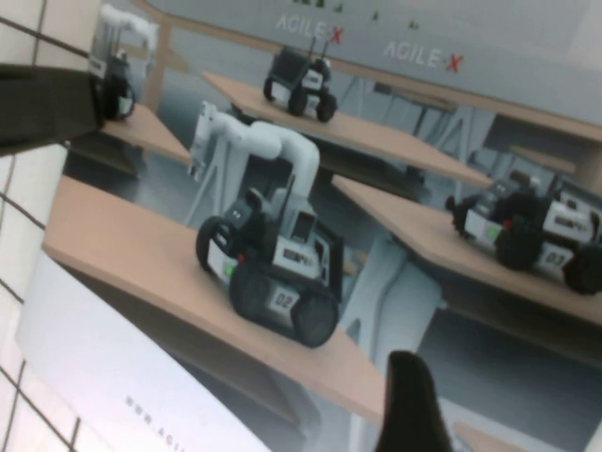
How far back from the lens is point <181, 168> (meters)? about 0.201 m
Let me know the depth of point <313, 160>. (in meters) about 0.168 m
Check which of point <564, 307> and point <208, 221> is farther from the camera. point <208, 221>
what depth is point <54, 323> at
(in meters) about 0.254 m
Could you estimate how much farther point <174, 424> is from the camera than point <502, 64> (meters)? about 0.068 m
How much is the distance from point <208, 221> to point <54, 323> (meters)? about 0.108 m
